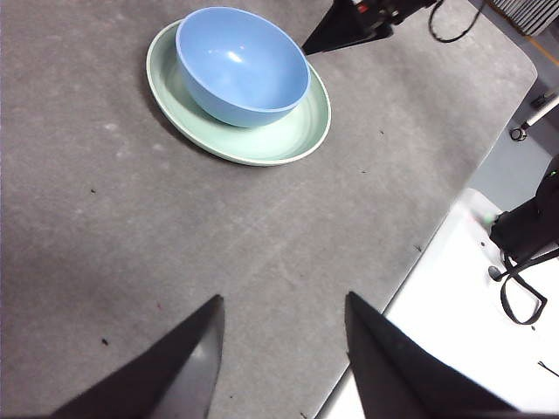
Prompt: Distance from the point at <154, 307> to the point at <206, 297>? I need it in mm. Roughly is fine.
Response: Around 41 millimeters, point to point.

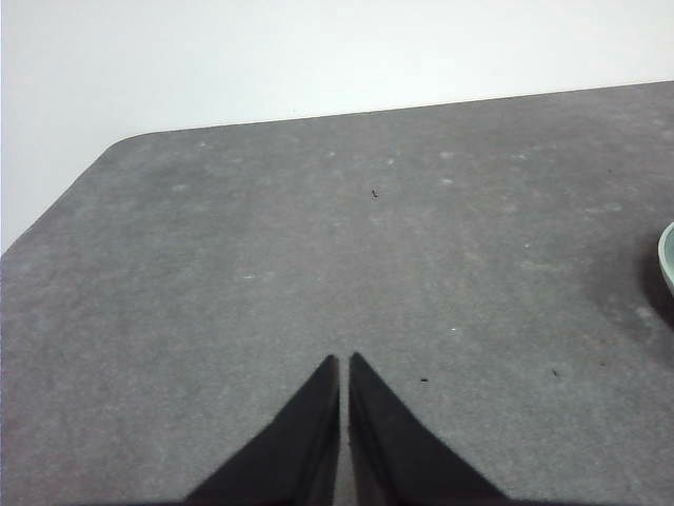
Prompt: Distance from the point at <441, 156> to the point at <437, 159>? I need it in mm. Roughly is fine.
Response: Around 12 millimeters, point to point.

